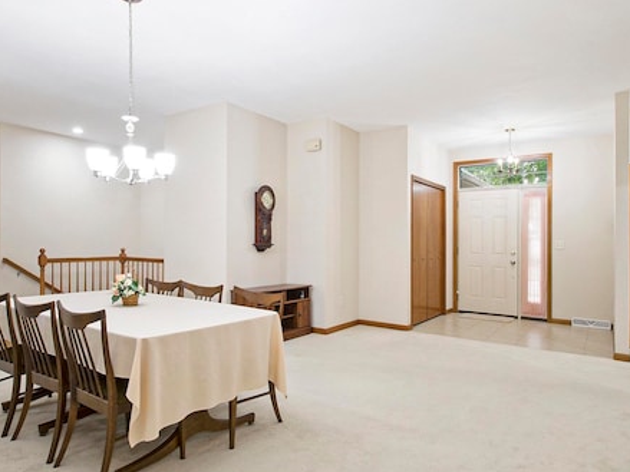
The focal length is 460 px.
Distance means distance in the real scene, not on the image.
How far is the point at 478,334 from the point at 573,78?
10.4ft

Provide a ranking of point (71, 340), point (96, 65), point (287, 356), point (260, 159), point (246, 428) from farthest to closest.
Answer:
point (260, 159), point (287, 356), point (96, 65), point (246, 428), point (71, 340)

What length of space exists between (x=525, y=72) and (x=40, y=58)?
4.31 meters

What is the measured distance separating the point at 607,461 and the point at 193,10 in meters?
3.70

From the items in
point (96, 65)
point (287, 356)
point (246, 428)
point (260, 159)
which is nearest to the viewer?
point (246, 428)

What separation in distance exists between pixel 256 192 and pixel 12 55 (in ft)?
9.31

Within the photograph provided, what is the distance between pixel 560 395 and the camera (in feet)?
12.6

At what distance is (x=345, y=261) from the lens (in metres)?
6.35

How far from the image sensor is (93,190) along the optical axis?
23.8 ft

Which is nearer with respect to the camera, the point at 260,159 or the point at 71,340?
the point at 71,340

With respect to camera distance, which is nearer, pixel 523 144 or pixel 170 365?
pixel 170 365

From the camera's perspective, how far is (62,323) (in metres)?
2.25

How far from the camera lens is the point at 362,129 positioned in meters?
6.52

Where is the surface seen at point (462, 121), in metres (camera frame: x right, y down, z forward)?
(1.85, -1.46, 6.11)

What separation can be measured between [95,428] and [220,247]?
102 inches

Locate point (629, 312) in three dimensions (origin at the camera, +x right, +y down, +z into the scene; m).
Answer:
(3.07, 0.75, 4.93)

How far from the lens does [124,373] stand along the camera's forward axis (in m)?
2.22

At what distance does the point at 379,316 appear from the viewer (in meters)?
6.52

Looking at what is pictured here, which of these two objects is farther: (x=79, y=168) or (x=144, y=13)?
(x=79, y=168)

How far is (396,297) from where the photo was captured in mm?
6405

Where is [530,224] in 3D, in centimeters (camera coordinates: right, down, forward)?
(323, -18, 742)

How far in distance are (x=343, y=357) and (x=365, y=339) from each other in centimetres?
98

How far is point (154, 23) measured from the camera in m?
3.22
